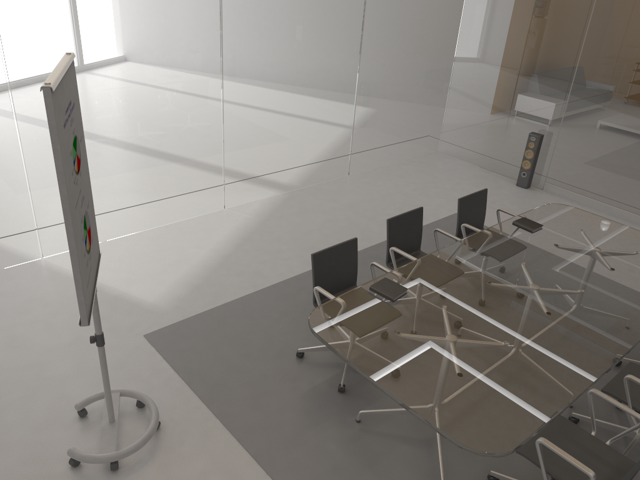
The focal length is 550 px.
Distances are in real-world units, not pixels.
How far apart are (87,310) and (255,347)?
5.52 ft

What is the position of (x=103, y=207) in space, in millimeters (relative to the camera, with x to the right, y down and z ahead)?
(-1986, -295, 5083)

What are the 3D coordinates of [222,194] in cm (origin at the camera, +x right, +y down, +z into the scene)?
(-104, -49, 593)

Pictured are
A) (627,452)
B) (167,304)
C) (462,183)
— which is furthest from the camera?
(462,183)

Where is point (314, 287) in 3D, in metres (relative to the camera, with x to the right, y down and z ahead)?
(-0.04, 0.32, 3.73)

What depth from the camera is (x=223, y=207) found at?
236 inches

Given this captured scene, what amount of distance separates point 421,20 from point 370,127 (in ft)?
4.77

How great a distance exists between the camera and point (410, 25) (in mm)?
6825

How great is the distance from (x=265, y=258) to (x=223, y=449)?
2214mm

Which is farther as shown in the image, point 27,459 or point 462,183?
point 462,183

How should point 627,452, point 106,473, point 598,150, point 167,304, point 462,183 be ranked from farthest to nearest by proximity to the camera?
point 462,183 > point 598,150 > point 167,304 > point 627,452 > point 106,473

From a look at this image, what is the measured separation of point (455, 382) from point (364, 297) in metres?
0.82

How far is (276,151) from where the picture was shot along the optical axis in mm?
6192

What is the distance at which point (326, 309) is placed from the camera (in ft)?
10.7

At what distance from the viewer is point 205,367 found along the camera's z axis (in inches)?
149

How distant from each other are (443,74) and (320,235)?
11.3 ft

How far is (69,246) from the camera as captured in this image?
229 cm

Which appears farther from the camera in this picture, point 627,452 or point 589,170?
point 589,170

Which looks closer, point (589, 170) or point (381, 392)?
point (381, 392)

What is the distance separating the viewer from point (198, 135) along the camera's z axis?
544 centimetres

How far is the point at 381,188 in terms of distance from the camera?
22.5ft

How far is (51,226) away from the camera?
15.8 ft

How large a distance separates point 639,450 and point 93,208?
3.49m
